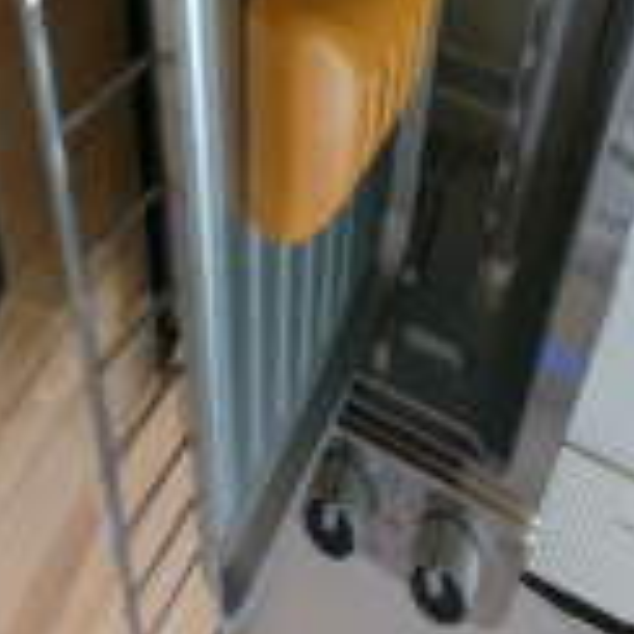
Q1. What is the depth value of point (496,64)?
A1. 43.9 centimetres

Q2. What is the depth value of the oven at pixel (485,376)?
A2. 33.9 centimetres

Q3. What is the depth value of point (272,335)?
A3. 24.4 centimetres

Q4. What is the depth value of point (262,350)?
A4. 23.9 centimetres

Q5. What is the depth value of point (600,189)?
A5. 23.8 centimetres

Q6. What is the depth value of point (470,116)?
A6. 44.8 centimetres

